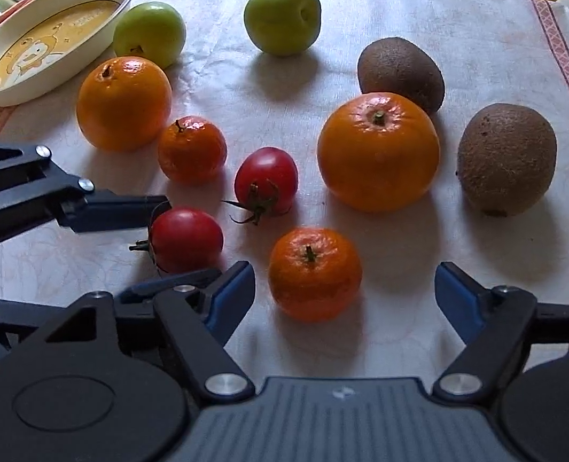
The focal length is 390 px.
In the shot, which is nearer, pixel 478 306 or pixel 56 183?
pixel 478 306

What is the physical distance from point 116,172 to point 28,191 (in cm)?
9.5

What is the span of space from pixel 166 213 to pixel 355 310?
0.10m

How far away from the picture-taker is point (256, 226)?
0.644ft

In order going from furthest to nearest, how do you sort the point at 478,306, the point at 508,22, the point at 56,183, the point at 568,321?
1. the point at 508,22
2. the point at 56,183
3. the point at 478,306
4. the point at 568,321

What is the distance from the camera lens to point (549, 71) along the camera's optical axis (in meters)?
0.23

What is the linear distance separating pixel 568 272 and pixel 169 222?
193 millimetres

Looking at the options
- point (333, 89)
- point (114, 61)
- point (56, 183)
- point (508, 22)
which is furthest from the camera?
point (508, 22)

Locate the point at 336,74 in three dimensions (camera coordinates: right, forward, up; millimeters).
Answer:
(33, 248, 104)

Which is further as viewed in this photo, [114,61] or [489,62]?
[489,62]

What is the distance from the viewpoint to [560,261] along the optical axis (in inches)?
6.46

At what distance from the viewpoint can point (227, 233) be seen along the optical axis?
196 millimetres

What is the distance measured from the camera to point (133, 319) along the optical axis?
0.09 meters

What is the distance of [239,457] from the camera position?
45mm

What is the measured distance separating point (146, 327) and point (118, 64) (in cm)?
17.6

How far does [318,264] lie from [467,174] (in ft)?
0.28

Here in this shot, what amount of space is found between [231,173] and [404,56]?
116mm

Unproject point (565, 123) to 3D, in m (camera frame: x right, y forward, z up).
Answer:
(0.183, 0.206, 0.066)

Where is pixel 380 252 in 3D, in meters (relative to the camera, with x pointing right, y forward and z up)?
(0.044, 0.182, -0.010)

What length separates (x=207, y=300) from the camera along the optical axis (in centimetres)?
10.6

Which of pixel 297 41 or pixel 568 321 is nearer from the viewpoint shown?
pixel 568 321

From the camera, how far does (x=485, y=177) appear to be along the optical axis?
163mm

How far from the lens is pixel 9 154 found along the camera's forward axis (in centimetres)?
14.2
